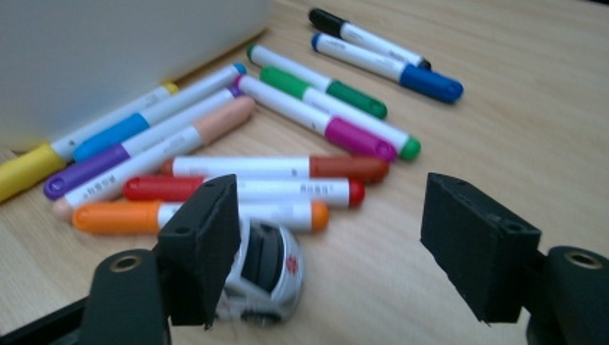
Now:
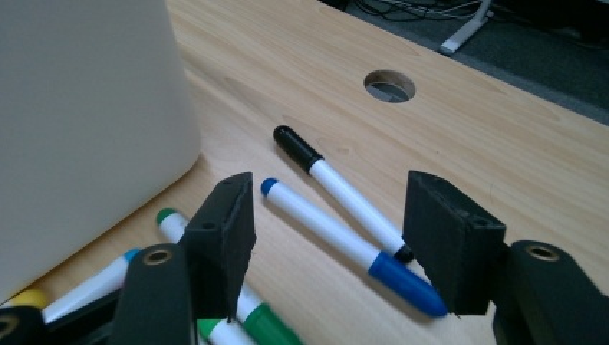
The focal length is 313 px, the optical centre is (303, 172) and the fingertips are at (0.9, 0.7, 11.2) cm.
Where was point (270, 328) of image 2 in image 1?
[344, 90]
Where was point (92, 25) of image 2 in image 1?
out of view
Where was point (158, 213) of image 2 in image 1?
[247, 50]
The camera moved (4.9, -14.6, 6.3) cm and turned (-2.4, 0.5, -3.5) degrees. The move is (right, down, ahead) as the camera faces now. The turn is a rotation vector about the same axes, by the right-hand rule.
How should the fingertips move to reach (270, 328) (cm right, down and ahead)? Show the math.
In image 1: (344, 90)
Lens distortion: small
Without the rotation = (344, 90) rotated by (2.4, -0.5, 3.5) degrees = (347, 79)
Disparity in y = 79 - 328 = -249 px
Pixels from centre = 79 - 172 = -93 px
Depth = (focal length * move down - pixels from centre * move ahead) / disparity = (313 * (-14.6) - (-93) * 6.3) / (-249) = (-4569.8 - (-585.9)) / (-249) = -3983.9 / (-249) = 16.0 cm
Right of the camera = (x - centre x) * depth / focal length = (270 - 303) * 16.0 / 313 = -1.7 cm
Down from the camera = (y - centre y) * depth / focal length = (328 - 172) * 16.0 / 313 = 8.0 cm
From the fingertips = (right, down, depth) - fingertips = (-1.7, 8.0, 16.0) - (0.9, 0.7, 11.2) = (-2.6, 7.3, 4.8) cm
Would closing now pinch that exact spot? no
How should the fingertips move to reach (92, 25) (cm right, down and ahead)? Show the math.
In image 1: out of view, so can't triangulate
Estimated depth ~ 11.9 cm
Right of the camera = (x - centre x) * depth / focal length = (92 - 303) * 11.9 / 313 = -8.0 cm
Down from the camera = (y - centre y) * depth / focal length = (25 - 172) * 11.9 / 313 = -5.6 cm
From the fingertips = (right, down, depth) - fingertips = (-8.0, -5.6, 11.9) - (0.9, 0.7, 11.2) = (-8.9, -6.3, 0.7) cm
Would closing now pinch that exact spot? no
